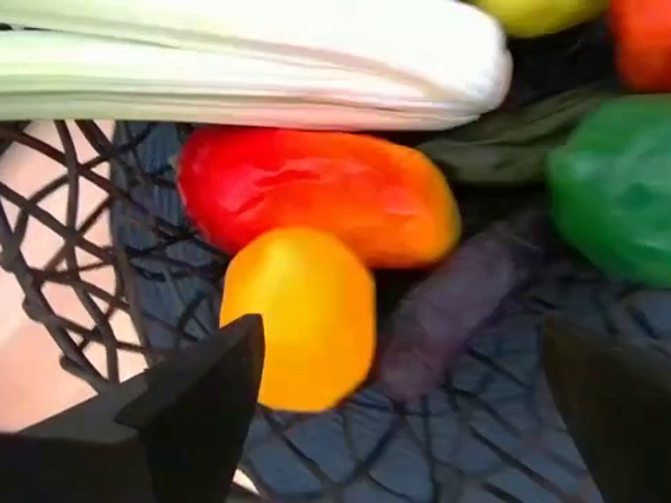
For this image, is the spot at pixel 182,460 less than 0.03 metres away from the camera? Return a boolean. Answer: False
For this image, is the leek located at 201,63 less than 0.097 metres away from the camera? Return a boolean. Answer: False
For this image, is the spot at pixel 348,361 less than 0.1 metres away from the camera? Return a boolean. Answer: False
